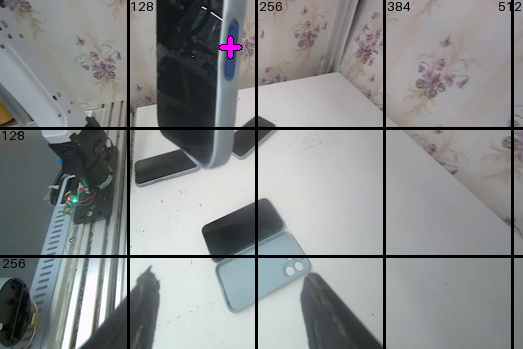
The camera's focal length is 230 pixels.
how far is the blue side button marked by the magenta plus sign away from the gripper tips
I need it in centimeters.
9.2
